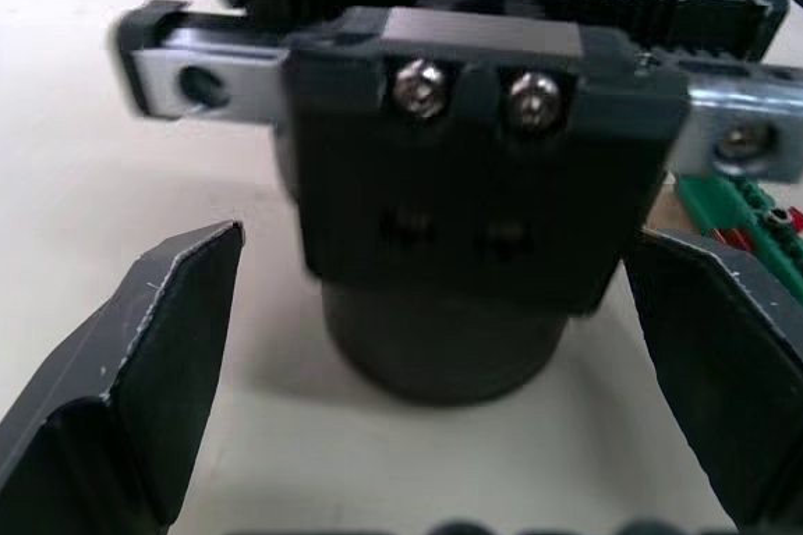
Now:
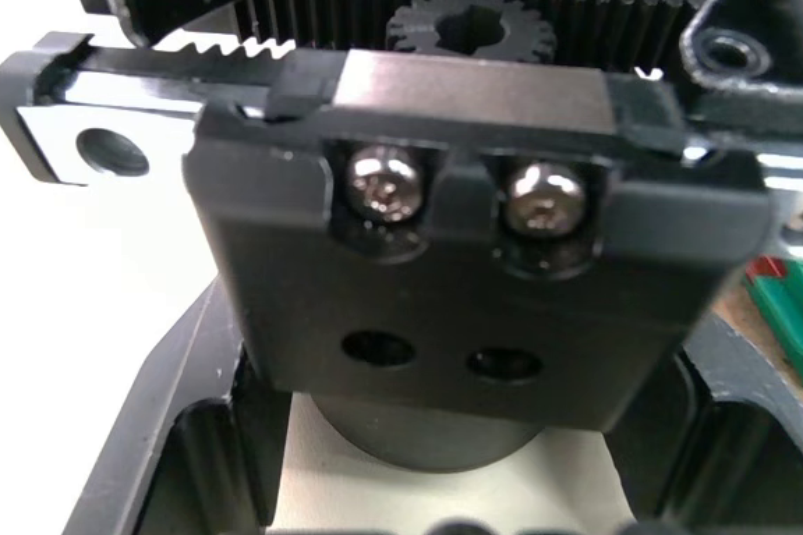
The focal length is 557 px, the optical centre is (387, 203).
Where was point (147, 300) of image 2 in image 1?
hidden
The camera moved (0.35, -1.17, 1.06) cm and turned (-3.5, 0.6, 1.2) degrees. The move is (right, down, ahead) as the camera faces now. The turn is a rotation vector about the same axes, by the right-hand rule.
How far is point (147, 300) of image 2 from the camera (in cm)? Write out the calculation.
In image 1: hidden, so can't triangulate
Estimated depth ≈ 10.1 cm
